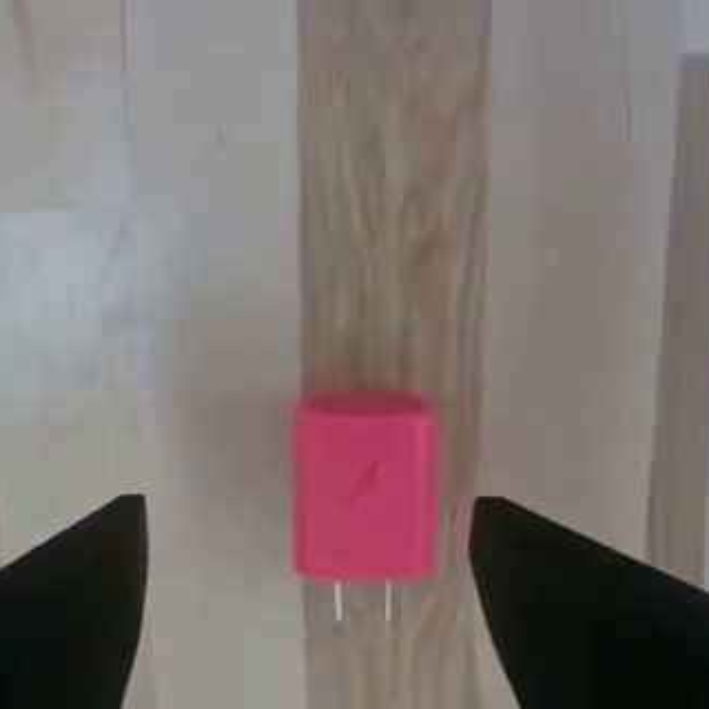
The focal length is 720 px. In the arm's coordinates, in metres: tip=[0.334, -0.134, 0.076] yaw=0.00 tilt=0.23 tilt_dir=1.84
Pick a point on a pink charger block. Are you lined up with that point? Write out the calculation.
Pink charger block: at (368, 430)
Going straight down, the gripper lands at: (309, 466)
Error right in the picture ≈ 0.012 m
Error up in the picture ≈ 0.008 m
Picture right, in the arm's axes = (cos(yaw), sin(yaw)) = (cos(0.00), sin(0.00)) = (1.000, 0.000)
Picture up, in the arm's axes = (-sin(yaw), cos(yaw)) = (0.000, 1.000)
Move = error right * picture right + error up * picture up = 0.012 * (1.000, 0.000) + 0.008 * (0.000, 1.000) = (0.012, 0.008) m
Goal = tip + move = (0.334, -0.134) + (0.012, 0.008) = (0.346, -0.126) m
Distance to move = sqrt(0.012^2 + 0.008^2) = 0.014 m
Lined up (within 0.02 m)? 0.014 < 0.02, so yes
